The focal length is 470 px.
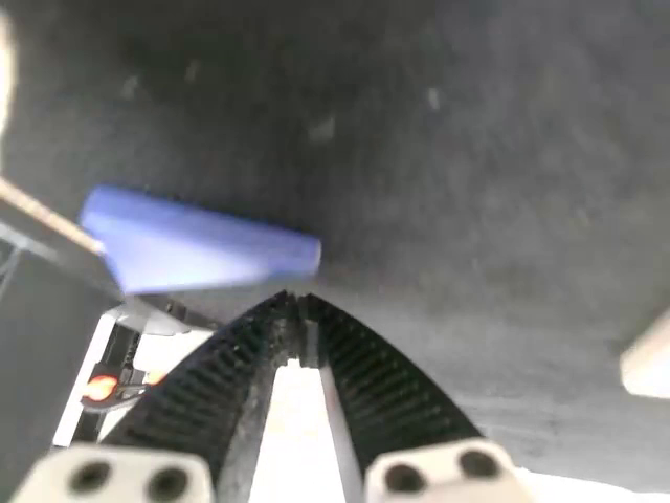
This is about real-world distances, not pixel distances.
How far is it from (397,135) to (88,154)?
0.178 ft

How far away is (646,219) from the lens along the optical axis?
2.92 inches

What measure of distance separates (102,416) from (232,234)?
160 millimetres

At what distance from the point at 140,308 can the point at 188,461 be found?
103mm

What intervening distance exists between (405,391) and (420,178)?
4.4 cm

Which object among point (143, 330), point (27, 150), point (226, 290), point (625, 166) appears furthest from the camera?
point (143, 330)

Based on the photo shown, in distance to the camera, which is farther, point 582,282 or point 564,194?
point 582,282

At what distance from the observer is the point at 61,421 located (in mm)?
135

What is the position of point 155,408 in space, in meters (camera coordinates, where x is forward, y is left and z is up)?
(0.089, 0.032, -0.030)

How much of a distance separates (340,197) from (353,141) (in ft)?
0.052

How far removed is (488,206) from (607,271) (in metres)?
0.033

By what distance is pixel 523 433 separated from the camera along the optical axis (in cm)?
28.7

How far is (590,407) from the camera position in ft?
0.650

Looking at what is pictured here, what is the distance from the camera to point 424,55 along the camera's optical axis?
5.3 cm

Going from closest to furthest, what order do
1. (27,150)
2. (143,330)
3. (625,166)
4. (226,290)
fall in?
(625,166), (27,150), (226,290), (143,330)

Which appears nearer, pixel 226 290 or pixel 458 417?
pixel 458 417

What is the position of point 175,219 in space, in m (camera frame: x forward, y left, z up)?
(0.092, 0.030, 0.005)

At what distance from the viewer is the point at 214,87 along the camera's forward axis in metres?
0.063

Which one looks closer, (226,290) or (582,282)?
(582,282)

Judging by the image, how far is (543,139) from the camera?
0.203ft

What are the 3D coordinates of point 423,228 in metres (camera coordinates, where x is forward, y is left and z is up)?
(0.088, -0.017, 0.003)

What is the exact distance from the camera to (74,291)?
13.9 cm

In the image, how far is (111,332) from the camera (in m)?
0.198
